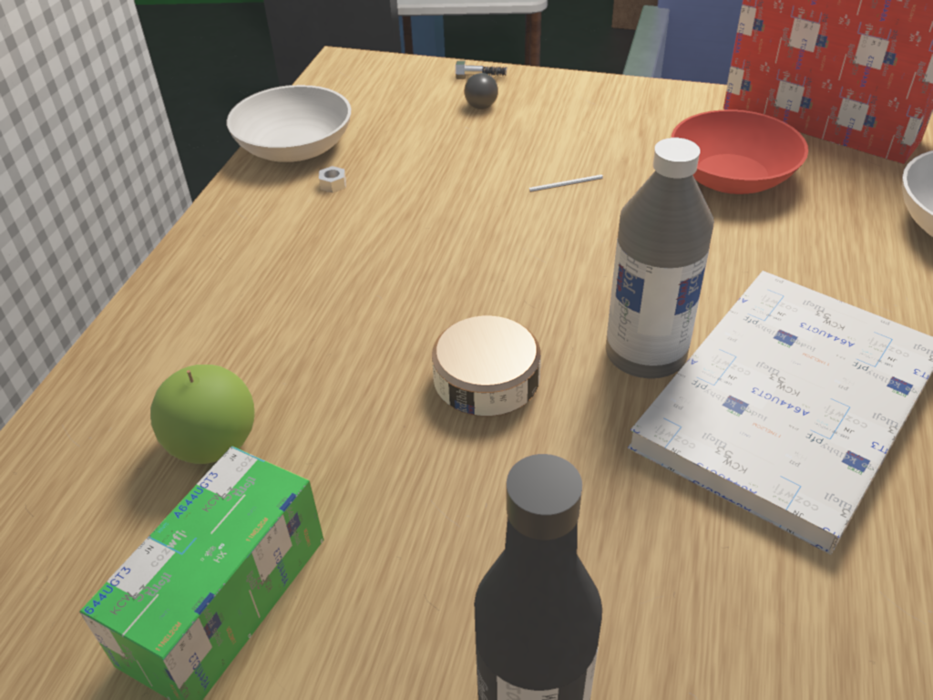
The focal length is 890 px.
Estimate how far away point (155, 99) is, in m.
1.288
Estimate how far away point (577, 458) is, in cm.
65.4
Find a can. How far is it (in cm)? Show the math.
Pixel: (487, 365)
Edges: (433, 366), (539, 366)
Size in pixels = 539 - 433 = 106 px
Real size ≈ 8.1 cm
Depth = focal length * real size / size in pixels = 890 * 8.1 / 106 = 68.0 cm
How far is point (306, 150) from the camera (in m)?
0.921
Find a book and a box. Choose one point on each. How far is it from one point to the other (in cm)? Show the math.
Book: pixel (789, 407), depth ≈ 65.6 cm
Box: pixel (207, 576), depth ≈ 51.4 cm
Gap in the image plane ≈ 39.8 cm
Depth gap = 65.6 - 51.4 = 14.2 cm
Total distance = sqrt(gap in the image plane^2 + depth gap^2) = sqrt(39.8^2 + 14.2^2) = 42.3 cm
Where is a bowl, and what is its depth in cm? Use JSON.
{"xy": [743, 149], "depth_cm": 93.6}
